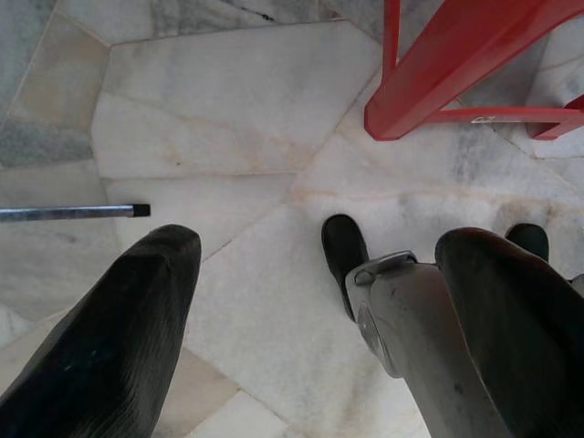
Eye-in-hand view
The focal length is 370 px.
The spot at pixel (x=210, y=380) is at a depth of 65.6 centimeters.
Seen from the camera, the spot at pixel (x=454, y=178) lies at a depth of 63.4 centimeters.
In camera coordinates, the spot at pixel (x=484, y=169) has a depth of 63.1 centimeters.
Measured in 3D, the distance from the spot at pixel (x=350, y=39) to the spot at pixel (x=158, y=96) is 34.3 centimeters.
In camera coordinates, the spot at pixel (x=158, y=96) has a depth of 64.1 centimeters.
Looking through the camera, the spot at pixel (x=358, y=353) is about 64.7 centimeters away.
